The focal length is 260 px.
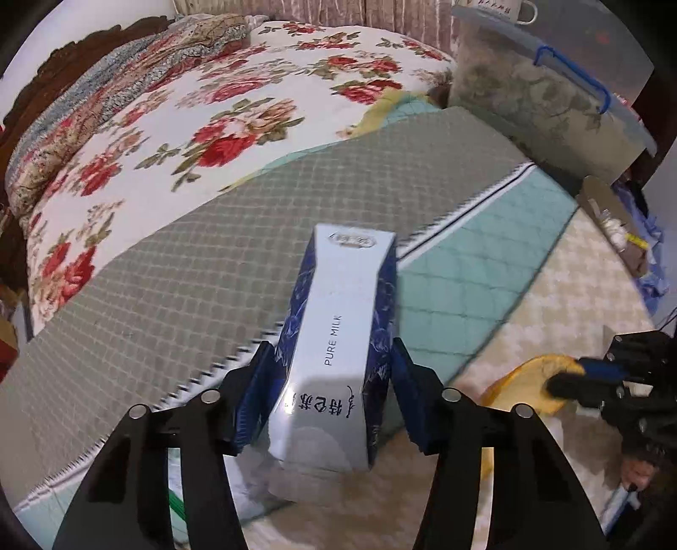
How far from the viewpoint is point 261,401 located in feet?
0.292

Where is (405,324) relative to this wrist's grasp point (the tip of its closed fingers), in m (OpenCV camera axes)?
(0.046, -0.010, 0.025)

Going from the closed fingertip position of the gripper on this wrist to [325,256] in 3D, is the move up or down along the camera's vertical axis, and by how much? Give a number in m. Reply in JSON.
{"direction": "up", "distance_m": 0.048}

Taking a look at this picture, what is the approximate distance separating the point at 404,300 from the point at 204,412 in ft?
0.436

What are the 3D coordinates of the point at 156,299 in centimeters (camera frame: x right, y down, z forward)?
(-13.5, 1.2, 16.6)

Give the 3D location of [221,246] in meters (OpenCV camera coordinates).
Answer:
(-0.087, -0.030, 0.188)

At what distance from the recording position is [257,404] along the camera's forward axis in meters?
0.085

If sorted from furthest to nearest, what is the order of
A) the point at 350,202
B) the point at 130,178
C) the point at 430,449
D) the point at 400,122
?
the point at 130,178 → the point at 400,122 → the point at 350,202 → the point at 430,449

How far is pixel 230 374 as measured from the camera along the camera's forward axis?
0.088 meters

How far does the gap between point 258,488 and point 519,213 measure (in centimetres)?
30.9

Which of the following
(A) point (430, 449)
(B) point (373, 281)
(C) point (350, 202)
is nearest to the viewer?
(A) point (430, 449)

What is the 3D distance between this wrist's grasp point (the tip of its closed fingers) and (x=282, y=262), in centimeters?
7.8

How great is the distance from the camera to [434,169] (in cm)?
22.9

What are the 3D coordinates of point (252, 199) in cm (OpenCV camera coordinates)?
(-7.0, -7.4, 21.2)

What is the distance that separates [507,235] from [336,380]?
200 millimetres

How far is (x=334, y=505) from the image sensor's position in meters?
0.105

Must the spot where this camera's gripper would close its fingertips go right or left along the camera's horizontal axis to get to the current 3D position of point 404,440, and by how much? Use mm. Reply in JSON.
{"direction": "right", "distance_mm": 41}

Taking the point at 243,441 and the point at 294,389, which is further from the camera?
the point at 294,389

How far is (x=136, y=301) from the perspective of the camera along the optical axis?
16.5cm

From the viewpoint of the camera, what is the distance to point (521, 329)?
0.494 ft

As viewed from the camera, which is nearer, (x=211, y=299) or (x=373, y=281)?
(x=373, y=281)

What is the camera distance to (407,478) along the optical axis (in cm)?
11.2

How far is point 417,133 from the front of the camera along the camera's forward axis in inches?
10.28

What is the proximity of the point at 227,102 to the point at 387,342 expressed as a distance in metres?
0.612

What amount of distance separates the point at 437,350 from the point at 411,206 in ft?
0.394

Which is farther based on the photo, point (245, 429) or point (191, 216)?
point (191, 216)

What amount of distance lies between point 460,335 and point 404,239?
0.081 metres
